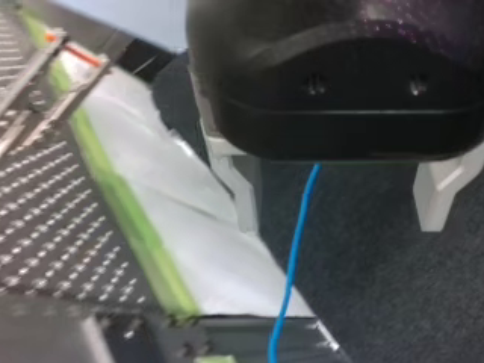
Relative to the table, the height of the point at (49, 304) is 0.0 centimeters.
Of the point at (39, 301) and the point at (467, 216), the point at (39, 301) is lower.
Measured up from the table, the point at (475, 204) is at 28.6 centimeters.
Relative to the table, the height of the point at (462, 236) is 24.1 centimeters.
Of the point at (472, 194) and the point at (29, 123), the point at (472, 194) is higher.
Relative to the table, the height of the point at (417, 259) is 17.3 centimeters.
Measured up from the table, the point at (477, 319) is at 17.6 centimeters.
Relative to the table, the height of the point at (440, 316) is 14.0 centimeters.
